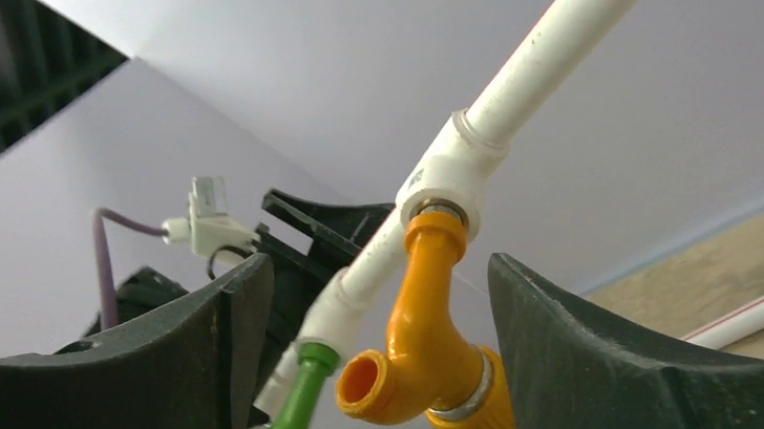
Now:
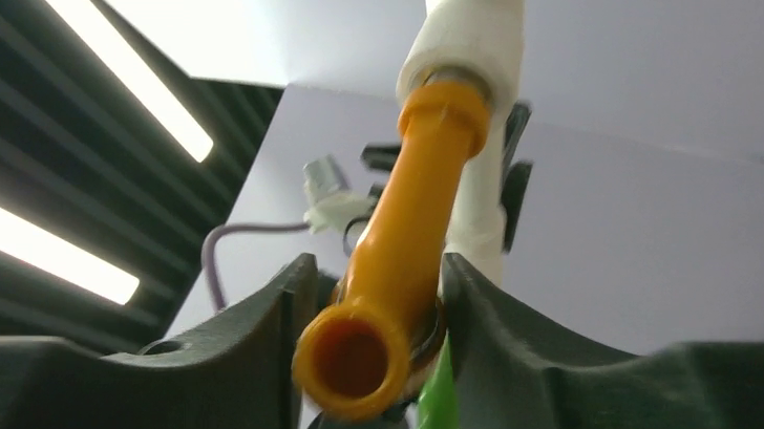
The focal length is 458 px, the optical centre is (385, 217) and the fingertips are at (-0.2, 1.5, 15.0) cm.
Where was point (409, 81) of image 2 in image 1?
[416, 202]
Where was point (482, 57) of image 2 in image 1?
[474, 210]
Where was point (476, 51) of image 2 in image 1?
[473, 206]
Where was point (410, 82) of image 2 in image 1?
[416, 202]
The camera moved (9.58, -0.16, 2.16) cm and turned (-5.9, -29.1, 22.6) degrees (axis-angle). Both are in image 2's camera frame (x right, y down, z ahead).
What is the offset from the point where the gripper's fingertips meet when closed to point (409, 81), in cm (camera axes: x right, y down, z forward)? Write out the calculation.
In image 1: (416, 202)
Lens distortion: small
With the camera's turn undone = (416, 202) rotated by (5.9, 29.1, -22.6) degrees = (656, 83)
Disparity in x = 656 − 409 = 247 px
Pixels from centre = 656 − 385 = 271 px
Depth = (focal length × move right − pixels from centre × move ahead) ÷ disparity = (458 × 9.58 − 271 × 2.16) ÷ 247 = (4387.64 − 585.36) ÷ 247 = 3802.28 ÷ 247 = 15.4 cm
Right of the camera = (x − centre x) × depth ÷ focal length = (409 − 385) × 15.4 ÷ 458 = 0.8 cm
Down from the camera = (y − centre y) × depth ÷ focal length = (81 − 217) × 15.4 ÷ 458 = -4.6 cm
From the fingertips = (right, down, depth) − fingertips = (0.8, -4.6, 15.4) − (-0.2, 1.5, 15.0) = (1.0, -6.1, 0.4) cm
Between the fingers? no
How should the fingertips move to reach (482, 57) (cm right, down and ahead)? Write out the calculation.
In image 1: (474, 210)
Lens distortion: small
With the camera's turn undone = (474, 210) rotated by (5.9, 29.1, -22.6) degrees = (741, 56)
Disparity in x = 741 − 482 = 259 px
Pixels from centre = 741 − 385 = 356 px
Depth = (focal length × move right − pixels from centre × move ahead) ÷ disparity = (458 × 9.58 − 356 × 2.16) ÷ 259 = (4387.64 − 768.96) ÷ 259 = 3618.68 ÷ 259 = 14.0 cm
Right of the camera = (x − centre x) × depth ÷ focal length = (482 − 385) × 14.0 ÷ 458 = 3.0 cm
Down from the camera = (y − centre y) × depth ÷ focal length = (57 − 217) × 14.0 ÷ 458 = -4.9 cm
From the fingertips = (right, down, depth) − fingertips = (3.0, -4.9, 14.0) − (-0.2, 1.5, 15.0) = (3.2, -6.4, -1.0) cm
Between the fingers? no
